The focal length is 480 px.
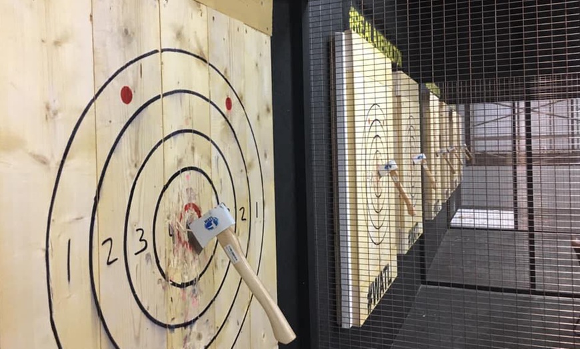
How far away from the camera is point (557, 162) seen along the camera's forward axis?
2705mm

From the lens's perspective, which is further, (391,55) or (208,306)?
(391,55)

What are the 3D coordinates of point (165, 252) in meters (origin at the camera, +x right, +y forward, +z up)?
(-0.24, 0.92, -0.15)

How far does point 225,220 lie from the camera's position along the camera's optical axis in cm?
97

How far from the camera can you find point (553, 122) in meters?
2.87

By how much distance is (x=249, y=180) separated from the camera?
4.12 feet

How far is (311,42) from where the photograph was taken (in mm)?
1715

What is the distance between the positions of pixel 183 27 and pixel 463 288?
2613 mm

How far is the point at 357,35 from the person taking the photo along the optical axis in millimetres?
1880

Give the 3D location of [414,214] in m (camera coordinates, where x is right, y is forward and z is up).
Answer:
(0.68, 2.61, -0.22)

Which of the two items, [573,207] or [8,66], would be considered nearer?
[8,66]

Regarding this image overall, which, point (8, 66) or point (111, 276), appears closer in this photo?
point (8, 66)

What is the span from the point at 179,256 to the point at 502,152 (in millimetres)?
2485

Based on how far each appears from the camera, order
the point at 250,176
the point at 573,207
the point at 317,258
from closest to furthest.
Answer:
the point at 250,176
the point at 317,258
the point at 573,207

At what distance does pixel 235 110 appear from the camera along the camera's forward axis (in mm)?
1186

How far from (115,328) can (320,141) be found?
43.7 inches

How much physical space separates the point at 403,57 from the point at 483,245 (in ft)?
5.52

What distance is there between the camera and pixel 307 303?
1645mm

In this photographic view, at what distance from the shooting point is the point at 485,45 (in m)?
3.19

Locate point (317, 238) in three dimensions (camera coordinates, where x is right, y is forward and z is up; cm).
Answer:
(10, 172, -23)

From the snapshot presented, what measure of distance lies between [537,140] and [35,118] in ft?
9.12

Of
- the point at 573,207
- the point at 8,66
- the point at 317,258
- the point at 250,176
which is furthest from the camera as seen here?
the point at 573,207

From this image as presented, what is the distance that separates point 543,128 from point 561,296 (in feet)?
3.35
